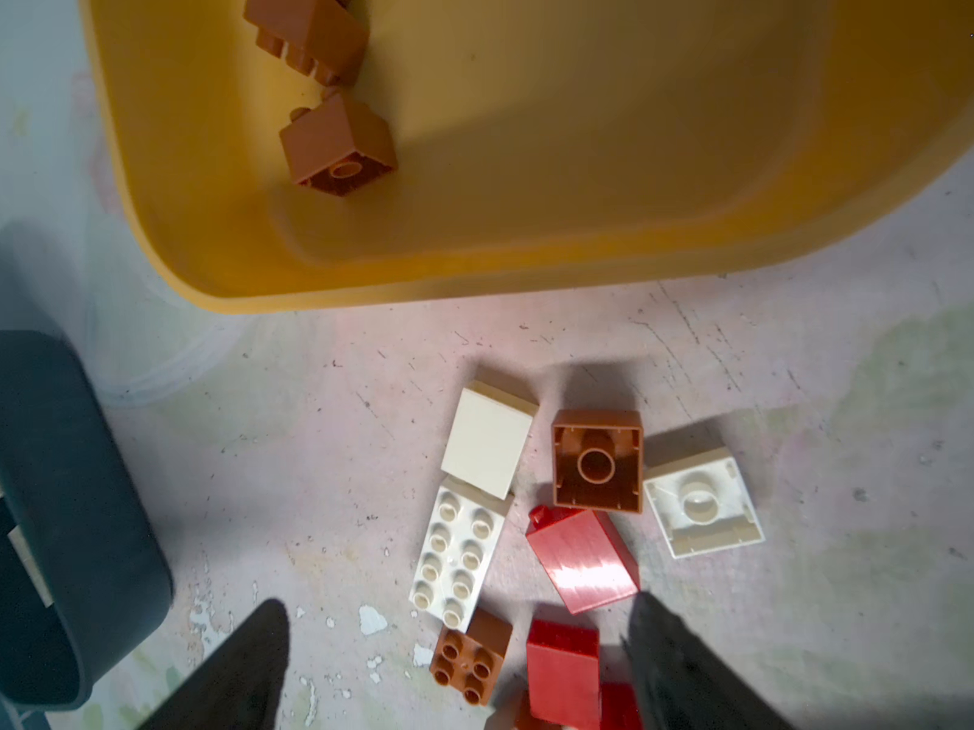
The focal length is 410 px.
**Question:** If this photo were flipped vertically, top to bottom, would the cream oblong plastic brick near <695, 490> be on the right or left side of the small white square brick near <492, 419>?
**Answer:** right

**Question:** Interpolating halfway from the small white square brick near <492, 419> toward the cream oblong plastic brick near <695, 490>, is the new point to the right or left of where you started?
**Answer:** right

